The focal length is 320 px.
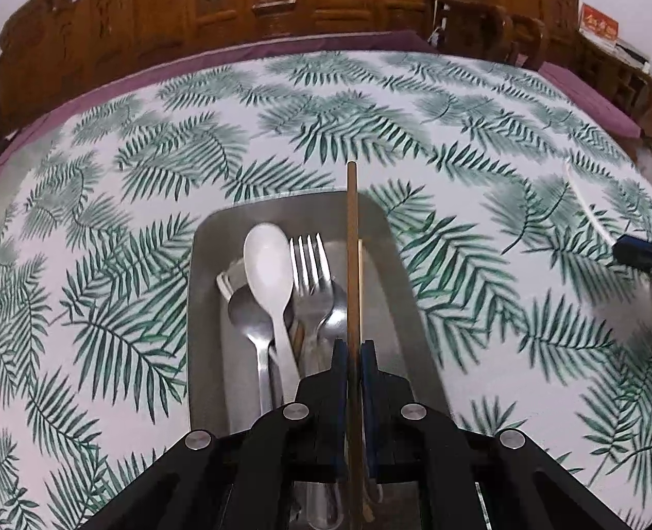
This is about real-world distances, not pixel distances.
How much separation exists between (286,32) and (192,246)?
1.14 meters

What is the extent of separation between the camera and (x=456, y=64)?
19.93 inches

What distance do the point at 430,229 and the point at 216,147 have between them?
0.26 m

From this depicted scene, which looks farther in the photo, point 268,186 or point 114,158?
point 114,158

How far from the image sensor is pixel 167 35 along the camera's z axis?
87.1 centimetres

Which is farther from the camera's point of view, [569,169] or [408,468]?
[569,169]

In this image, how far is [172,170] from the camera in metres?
0.32

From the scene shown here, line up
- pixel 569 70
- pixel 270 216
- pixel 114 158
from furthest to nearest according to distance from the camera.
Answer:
pixel 569 70 > pixel 114 158 > pixel 270 216

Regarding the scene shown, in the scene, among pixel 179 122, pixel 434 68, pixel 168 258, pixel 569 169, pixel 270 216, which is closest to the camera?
pixel 270 216

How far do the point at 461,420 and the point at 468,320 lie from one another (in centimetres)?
7.3

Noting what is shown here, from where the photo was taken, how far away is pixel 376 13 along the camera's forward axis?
0.91 m

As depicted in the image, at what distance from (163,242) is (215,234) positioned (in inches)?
3.57

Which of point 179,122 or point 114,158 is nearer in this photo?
point 114,158

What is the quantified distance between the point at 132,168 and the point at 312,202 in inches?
10.98

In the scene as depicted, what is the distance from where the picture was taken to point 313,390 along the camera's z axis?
0.292 feet

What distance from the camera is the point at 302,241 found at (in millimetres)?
222

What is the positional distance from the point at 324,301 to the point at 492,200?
0.20 m

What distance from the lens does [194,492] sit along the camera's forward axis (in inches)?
1.89

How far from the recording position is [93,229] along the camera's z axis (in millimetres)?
277

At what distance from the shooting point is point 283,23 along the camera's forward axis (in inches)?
36.13

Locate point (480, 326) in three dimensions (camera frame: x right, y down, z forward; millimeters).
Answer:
(110, 44, 205)

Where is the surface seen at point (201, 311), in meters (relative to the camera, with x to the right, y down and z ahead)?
(-0.076, 0.028, 0.182)

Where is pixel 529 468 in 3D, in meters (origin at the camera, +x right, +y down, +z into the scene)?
(0.043, 0.044, 0.047)
